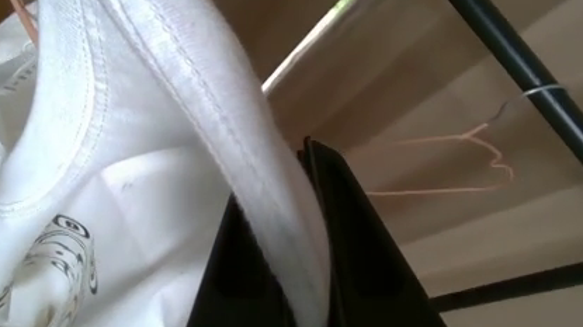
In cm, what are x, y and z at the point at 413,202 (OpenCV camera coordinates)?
(22.5, 7.3, 85.5)

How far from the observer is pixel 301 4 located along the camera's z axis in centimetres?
79.5

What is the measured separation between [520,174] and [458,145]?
0.102m

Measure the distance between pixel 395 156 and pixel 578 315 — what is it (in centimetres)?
37.7

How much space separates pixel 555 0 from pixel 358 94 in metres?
0.338

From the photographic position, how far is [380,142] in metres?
0.816

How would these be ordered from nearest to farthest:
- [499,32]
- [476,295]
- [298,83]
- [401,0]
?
[499,32], [476,295], [401,0], [298,83]

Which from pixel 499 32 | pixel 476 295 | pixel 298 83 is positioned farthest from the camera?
pixel 298 83

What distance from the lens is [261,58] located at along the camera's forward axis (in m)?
0.910

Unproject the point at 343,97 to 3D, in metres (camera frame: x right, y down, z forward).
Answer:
(0.097, -0.124, 0.861)

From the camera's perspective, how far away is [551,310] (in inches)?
29.92

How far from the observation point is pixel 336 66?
79.9cm

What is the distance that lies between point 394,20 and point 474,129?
20.8 centimetres

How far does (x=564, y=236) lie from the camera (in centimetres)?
70.5

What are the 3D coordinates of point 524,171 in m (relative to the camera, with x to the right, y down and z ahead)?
(0.340, 0.012, 0.684)

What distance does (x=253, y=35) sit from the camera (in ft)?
2.990

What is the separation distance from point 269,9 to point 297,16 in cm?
7.5

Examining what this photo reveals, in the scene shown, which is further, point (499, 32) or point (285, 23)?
point (285, 23)

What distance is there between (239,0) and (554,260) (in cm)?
71.8

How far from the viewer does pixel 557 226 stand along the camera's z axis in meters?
0.701

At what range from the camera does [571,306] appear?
73.6 centimetres
